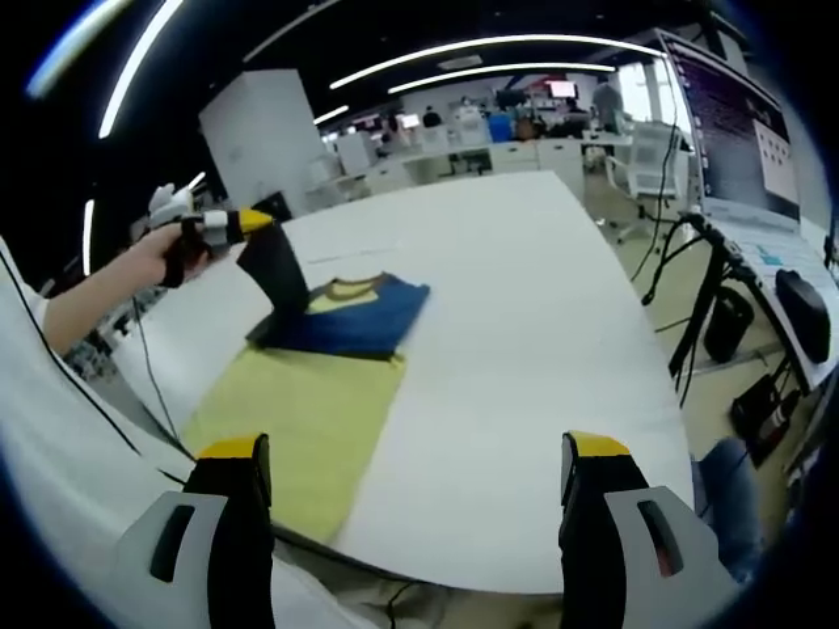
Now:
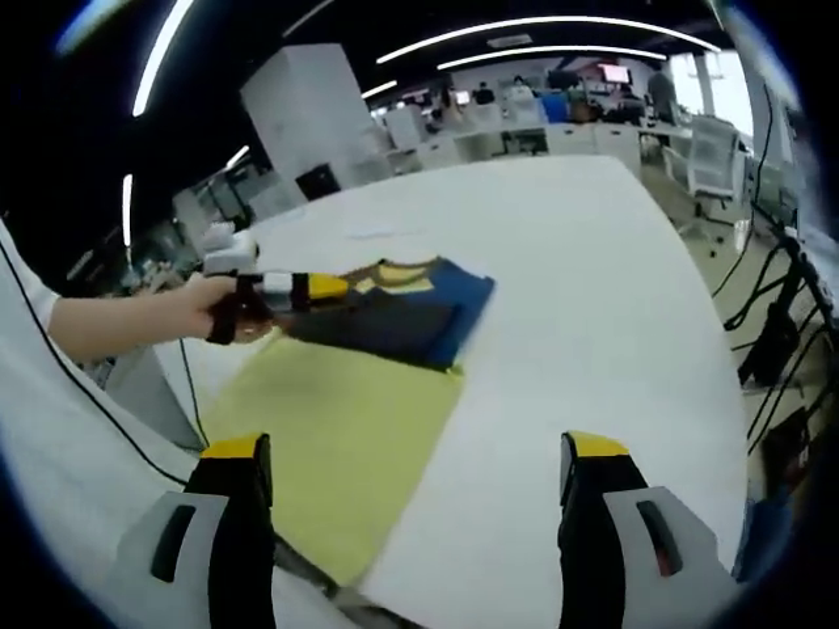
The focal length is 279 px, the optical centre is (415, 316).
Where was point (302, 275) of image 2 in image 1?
moved
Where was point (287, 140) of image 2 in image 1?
[242, 168]
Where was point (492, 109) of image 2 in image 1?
[439, 131]
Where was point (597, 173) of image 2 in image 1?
[530, 188]
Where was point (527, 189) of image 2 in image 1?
[464, 208]
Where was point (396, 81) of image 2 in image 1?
[348, 106]
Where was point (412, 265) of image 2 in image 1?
[360, 281]
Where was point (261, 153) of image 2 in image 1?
[217, 181]
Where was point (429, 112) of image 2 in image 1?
[379, 136]
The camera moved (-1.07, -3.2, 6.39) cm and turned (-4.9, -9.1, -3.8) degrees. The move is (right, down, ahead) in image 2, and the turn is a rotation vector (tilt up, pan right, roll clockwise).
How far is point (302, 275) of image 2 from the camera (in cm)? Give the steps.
Same point in image 1: it moved, so can't triangulate
Depth ≈ 30.4 cm
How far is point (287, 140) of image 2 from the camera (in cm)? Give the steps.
Same point in image 1: (242, 168)
Lens distortion: too large to triangulate
Depth ≈ 264.6 cm
